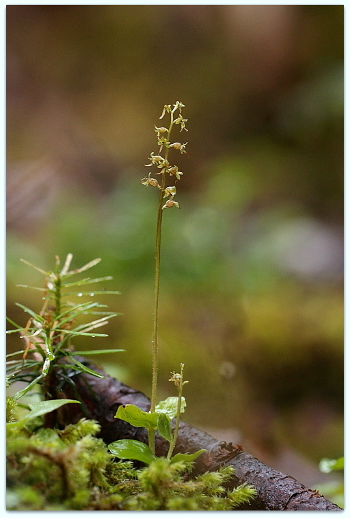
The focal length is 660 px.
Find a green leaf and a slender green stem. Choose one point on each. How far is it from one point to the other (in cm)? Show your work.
Green leaf: pixel (43, 409), depth ~ 20.3 cm
Slender green stem: pixel (156, 294), depth ~ 21.7 cm
Difference across the image ~ 4.9 cm
Depth difference = 21.7 - 20.3 = 1.4 cm
Distance = sqrt(difference across the image**2 + depth difference**2) = sqrt(4.9**2 + 1.4**2) = 5.1 cm
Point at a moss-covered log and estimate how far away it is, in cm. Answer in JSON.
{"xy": [189, 441], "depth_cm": 23.8}
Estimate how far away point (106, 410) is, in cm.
26.0
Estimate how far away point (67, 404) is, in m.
0.26
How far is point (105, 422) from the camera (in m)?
0.26
